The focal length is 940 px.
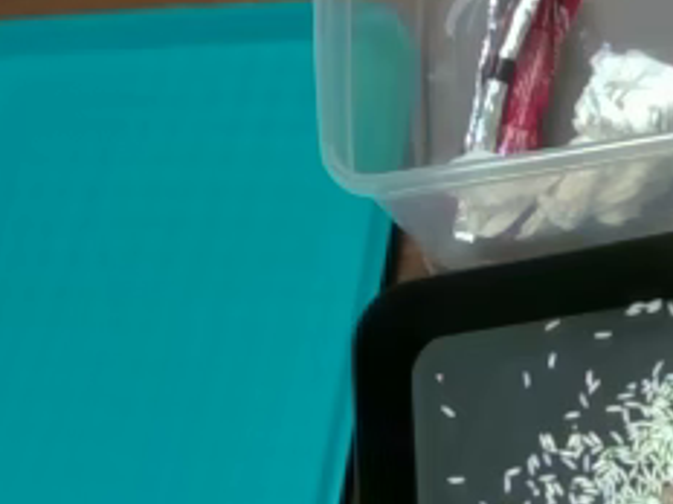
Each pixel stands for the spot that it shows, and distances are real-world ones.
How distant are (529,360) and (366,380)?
0.220 ft

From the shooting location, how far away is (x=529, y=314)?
376mm

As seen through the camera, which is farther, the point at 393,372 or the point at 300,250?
the point at 300,250

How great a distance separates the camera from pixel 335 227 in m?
0.438

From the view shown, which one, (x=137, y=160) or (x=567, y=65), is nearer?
(x=567, y=65)

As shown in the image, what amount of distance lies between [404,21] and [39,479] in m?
0.266

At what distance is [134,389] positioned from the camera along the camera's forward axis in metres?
0.442

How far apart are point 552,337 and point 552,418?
34 millimetres

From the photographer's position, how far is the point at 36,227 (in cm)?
50.8

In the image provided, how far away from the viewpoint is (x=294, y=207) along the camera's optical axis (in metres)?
0.452

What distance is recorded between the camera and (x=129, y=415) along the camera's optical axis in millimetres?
438

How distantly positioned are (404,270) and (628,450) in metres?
0.126

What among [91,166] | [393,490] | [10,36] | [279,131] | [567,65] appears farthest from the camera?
[10,36]

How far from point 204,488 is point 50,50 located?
0.918 ft

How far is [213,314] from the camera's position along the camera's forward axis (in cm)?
44.4

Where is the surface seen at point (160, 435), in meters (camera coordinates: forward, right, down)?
(0.427, -0.075, 0.081)

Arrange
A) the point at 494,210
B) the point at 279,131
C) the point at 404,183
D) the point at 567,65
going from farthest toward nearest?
1. the point at 279,131
2. the point at 567,65
3. the point at 494,210
4. the point at 404,183

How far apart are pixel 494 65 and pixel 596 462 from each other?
163 mm

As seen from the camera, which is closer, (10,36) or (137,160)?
(137,160)

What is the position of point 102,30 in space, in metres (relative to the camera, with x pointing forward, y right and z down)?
(0.538, -0.123, -0.119)

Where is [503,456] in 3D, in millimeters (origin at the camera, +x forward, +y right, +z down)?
(361, 65, 80)

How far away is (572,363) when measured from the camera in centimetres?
36.5

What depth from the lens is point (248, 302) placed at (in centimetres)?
43.9
